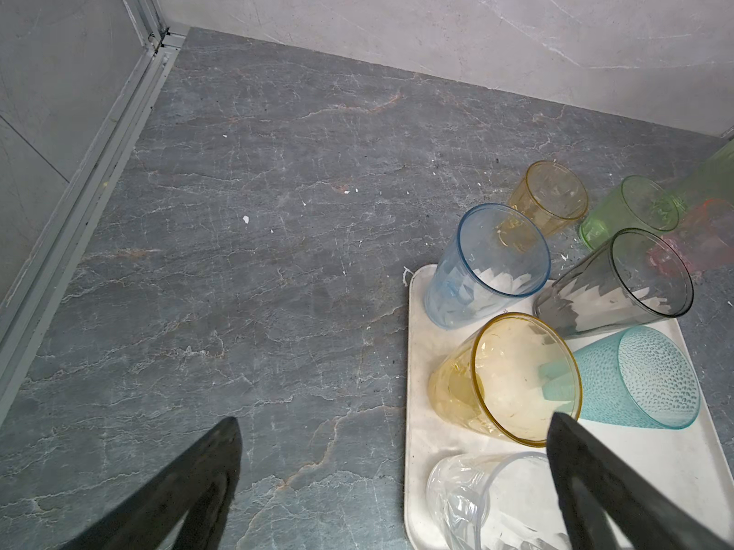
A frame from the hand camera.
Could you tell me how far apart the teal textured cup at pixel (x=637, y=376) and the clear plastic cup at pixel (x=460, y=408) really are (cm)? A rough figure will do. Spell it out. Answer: sixteen centimetres
